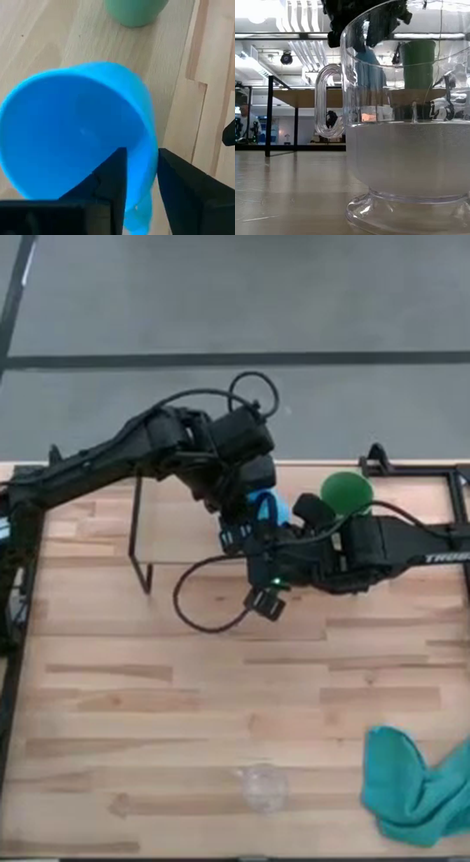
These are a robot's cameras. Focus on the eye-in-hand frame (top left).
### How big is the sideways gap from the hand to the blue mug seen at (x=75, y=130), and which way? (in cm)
4.4cm left, more or less.

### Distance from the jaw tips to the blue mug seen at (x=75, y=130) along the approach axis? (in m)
0.043m forward.

